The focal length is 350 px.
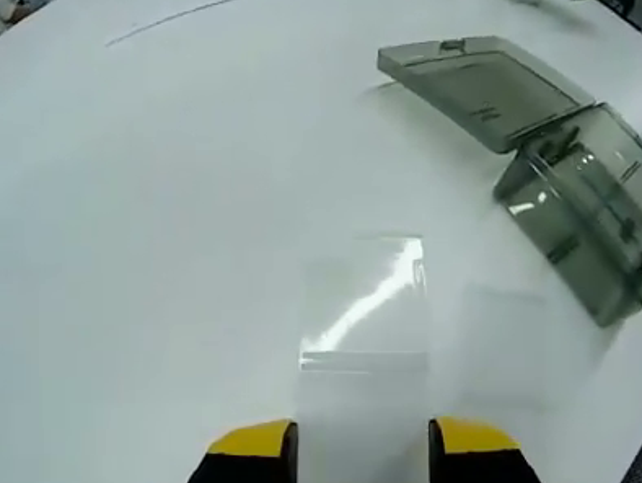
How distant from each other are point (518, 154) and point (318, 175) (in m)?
0.111

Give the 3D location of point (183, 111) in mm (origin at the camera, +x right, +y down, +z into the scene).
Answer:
(-99, -93, 219)

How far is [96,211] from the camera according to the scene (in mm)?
176

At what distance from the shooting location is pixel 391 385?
0.135 metres

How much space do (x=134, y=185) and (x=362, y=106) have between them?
158 millimetres

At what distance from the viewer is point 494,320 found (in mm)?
151

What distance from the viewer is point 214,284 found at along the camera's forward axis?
0.512 ft

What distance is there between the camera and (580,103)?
8.53 inches

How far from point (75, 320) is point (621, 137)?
400 millimetres

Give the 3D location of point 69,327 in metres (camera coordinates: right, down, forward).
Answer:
(-0.133, 0.040, 0.140)

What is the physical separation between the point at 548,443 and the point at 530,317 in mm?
68

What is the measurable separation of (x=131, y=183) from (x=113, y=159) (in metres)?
0.033

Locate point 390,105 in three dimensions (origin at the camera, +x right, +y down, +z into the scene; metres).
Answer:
(0.047, -0.098, 0.229)

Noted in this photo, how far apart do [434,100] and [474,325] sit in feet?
0.446

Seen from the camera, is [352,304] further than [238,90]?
No

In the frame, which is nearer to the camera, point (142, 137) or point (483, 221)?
point (483, 221)

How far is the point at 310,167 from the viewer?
7.65 inches

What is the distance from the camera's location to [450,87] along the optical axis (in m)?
0.207

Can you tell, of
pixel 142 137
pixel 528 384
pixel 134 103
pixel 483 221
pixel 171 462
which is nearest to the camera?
pixel 171 462

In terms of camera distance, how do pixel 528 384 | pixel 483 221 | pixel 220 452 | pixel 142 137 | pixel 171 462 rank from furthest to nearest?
pixel 142 137
pixel 483 221
pixel 528 384
pixel 171 462
pixel 220 452

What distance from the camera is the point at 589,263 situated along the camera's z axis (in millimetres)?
141

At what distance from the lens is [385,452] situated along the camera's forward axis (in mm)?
120

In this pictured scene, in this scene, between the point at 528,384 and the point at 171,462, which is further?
the point at 528,384
